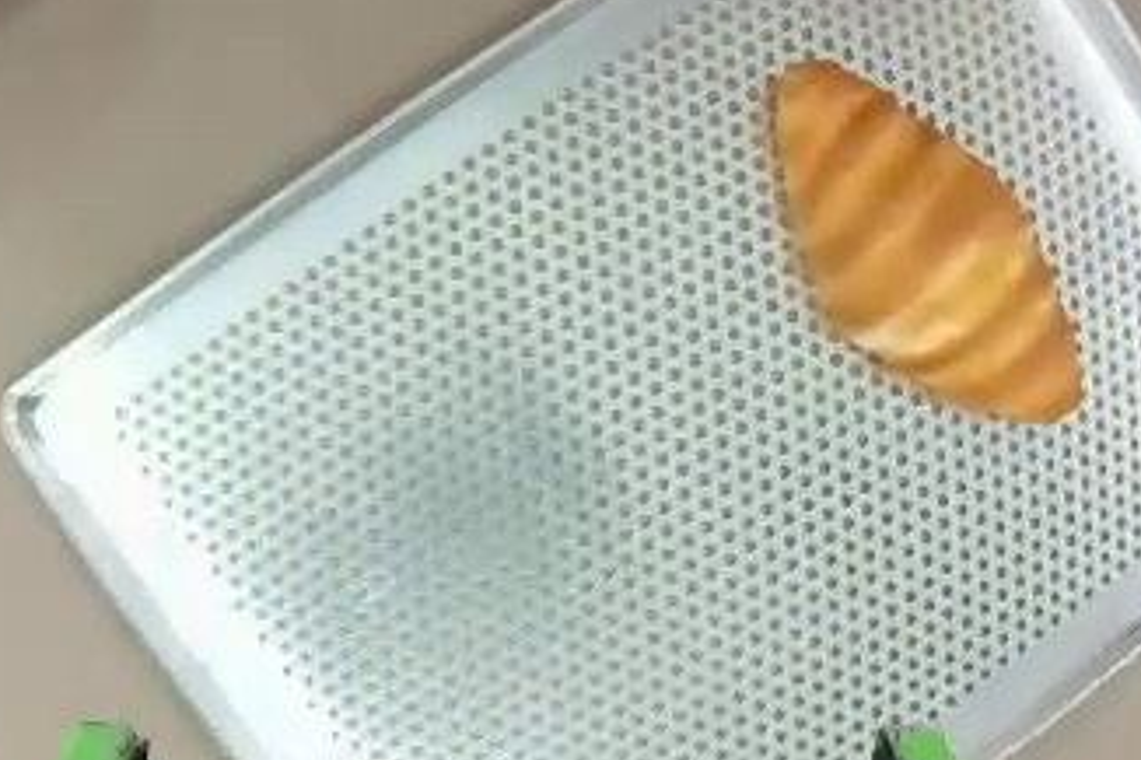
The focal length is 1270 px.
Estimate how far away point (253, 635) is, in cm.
42.4
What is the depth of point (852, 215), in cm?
39.2
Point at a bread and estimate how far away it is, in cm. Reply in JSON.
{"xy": [922, 260], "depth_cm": 38.1}
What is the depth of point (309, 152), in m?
0.421
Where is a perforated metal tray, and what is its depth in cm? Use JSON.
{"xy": [488, 481], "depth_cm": 42.5}
